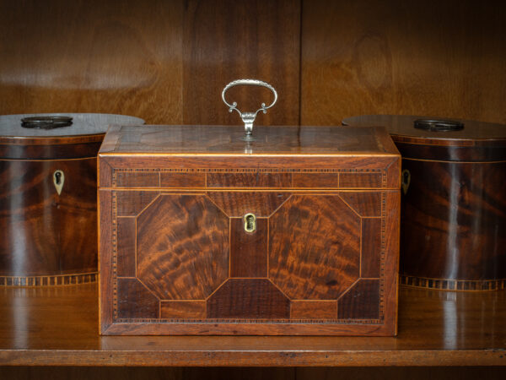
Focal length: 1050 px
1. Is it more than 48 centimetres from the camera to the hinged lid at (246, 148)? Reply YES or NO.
YES.
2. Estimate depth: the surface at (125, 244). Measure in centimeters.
86.2 centimetres.
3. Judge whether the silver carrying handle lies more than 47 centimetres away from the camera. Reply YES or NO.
YES.
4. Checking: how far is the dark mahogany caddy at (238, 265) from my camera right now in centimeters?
87.0 centimetres.
